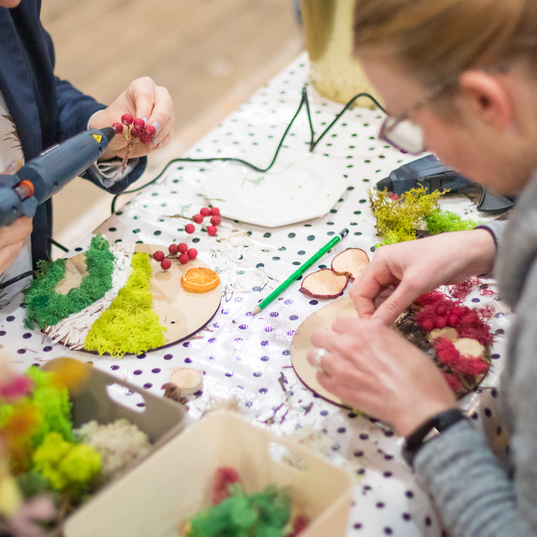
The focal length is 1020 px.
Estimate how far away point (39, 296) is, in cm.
105.1
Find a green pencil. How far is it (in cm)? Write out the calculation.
Location: (300, 271)
Endpoints: (253, 314), (347, 230)
Size in the image = sqrt((347 - 253)**2 + (314 - 230)**2) = 126 px
True size ~ 13.3 cm
Distance from the camera = focal length * true size / size in the image = 1020 * 13.3 / 126 = 107.7 cm
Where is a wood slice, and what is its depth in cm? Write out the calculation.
Location: (305, 344)
Endpoints: (306, 386), (329, 302)
Size in the image = sqrt((329 - 306)**2 + (386 - 302)**2) = 87 px
True size ~ 8.5 cm
Distance from the camera = focal length * true size / size in the image = 1020 * 8.5 / 87 = 99.7 cm
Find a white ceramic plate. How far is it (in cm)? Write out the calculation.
Location: (277, 192)
Endpoints: (207, 195), (344, 186)
Size in the image = sqrt((344 - 207)**2 + (195 - 186)**2) = 137 px
True size ~ 16.4 cm
Distance from the camera = focal length * true size / size in the image = 1020 * 16.4 / 137 = 122.1 cm
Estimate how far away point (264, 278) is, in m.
1.096
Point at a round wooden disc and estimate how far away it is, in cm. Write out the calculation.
Location: (177, 300)
Endpoints: (156, 246), (192, 334)
Size in the image = sqrt((192 - 156)**2 + (334 - 246)**2) = 95 px
True size ~ 9.9 cm
Distance from the camera = focal length * true size / size in the image = 1020 * 9.9 / 95 = 106.3 cm
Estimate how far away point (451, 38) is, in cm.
75.7
